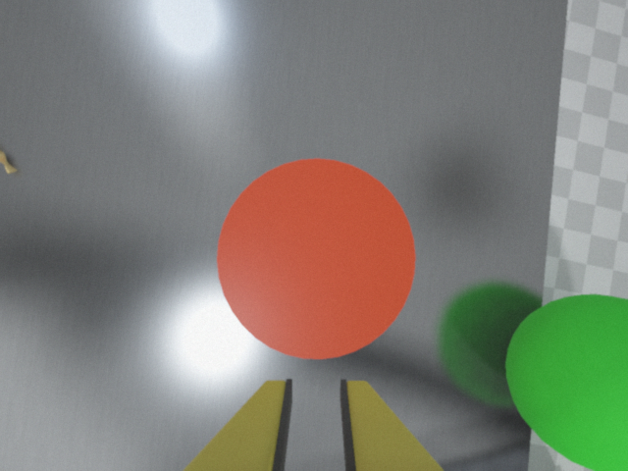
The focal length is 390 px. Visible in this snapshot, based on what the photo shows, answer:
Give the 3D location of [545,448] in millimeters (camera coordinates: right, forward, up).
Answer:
(111, 186, -102)

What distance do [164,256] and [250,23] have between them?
112 millimetres

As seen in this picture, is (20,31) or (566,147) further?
(566,147)

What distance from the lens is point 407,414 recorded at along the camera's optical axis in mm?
178

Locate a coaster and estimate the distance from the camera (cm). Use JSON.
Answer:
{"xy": [316, 258], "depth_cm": 17.2}

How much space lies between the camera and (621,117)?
199mm

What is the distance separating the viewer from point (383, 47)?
0.184 metres

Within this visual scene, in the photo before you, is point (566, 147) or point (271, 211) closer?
point (271, 211)

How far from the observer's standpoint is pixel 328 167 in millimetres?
174

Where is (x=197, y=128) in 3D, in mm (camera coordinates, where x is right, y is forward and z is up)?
(-51, 172, 47)

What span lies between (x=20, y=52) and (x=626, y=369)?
258 mm

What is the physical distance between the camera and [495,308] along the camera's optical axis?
0.185 meters

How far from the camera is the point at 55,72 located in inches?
6.51

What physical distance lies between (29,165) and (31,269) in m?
0.043

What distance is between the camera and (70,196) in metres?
0.164

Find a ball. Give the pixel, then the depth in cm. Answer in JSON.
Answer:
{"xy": [575, 378], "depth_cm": 13.2}

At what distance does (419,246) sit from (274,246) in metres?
0.068

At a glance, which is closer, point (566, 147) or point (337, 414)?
point (337, 414)

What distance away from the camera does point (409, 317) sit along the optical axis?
0.590 feet
